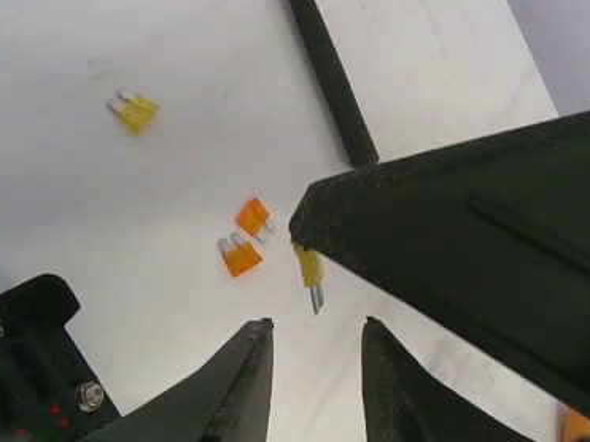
- distance camera the spot at [118, 333]
In inches, please. Use a full sentence.
- The distance from the camera to the spot at [118, 333] comes out to 9.8 inches.
- What depth would a depth sensor at the camera report for the spot at [325, 193]? In inches, please. Use a full sentence.
- Relative to the camera, the spot at [325, 193] sits at a depth of 5.1 inches.
- Quick one: depth of the spot at [218, 73]? In inches, please. Use a full sentence.
- From where the picture was taken, the spot at [218, 73] is about 13.4 inches away.
- How far away from the viewer does the spot at [543, 293] sit? In inches, please. Use a full sentence.
- From the look of it, the spot at [543, 293] is 4.7 inches from the camera.
- how far between the spot at [218, 73] and the spot at [501, 223]
In inches, please. Use a full sentence.
- Measured point to point, the spot at [218, 73] and the spot at [501, 223] are 9.7 inches apart.
